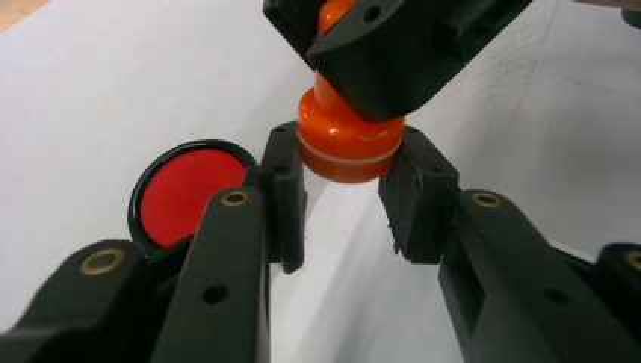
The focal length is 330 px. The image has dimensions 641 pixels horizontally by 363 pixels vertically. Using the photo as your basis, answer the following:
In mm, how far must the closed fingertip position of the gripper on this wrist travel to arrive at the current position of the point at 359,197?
63

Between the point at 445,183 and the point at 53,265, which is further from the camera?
the point at 53,265

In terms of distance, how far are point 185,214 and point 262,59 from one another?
0.407 feet

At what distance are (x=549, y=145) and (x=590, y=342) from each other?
16.2cm

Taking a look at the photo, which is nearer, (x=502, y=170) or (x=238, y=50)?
(x=502, y=170)

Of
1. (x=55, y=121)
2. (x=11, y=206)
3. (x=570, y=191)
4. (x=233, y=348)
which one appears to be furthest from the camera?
(x=55, y=121)

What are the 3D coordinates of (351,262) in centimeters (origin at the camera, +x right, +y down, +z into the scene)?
(1.4, 3.7, 15.1)

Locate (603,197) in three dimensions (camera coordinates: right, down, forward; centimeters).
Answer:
(13.6, 0.7, 15.6)

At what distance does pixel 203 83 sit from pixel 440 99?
15.4cm

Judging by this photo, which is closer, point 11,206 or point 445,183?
point 445,183

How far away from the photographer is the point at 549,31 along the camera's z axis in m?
0.216

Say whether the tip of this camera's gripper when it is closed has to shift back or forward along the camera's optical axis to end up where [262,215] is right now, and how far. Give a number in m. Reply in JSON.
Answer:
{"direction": "back", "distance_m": 0.039}

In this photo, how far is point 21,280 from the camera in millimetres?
162

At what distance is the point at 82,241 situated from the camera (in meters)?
0.169

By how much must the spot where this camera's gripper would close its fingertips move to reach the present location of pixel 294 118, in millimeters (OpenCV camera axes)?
(-21, -33, 90)

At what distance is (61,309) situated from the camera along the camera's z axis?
0.044 metres

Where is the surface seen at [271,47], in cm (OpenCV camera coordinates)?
(-3.5, -9.5, 23.3)

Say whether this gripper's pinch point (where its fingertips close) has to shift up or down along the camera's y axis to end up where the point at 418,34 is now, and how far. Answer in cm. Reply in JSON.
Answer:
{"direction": "up", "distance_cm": 2.0}

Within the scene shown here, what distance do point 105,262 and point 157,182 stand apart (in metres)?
0.125

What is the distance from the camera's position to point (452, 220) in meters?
0.076

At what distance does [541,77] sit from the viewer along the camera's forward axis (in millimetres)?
197

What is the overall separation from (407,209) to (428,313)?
0.076 metres

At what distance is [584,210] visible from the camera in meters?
0.153

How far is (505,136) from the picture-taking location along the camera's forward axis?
0.178 meters

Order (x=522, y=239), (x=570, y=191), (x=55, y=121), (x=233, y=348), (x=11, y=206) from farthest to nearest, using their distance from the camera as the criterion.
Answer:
(x=55, y=121) → (x=11, y=206) → (x=570, y=191) → (x=522, y=239) → (x=233, y=348)

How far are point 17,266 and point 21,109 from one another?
0.122 metres

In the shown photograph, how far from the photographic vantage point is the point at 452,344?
13.1cm
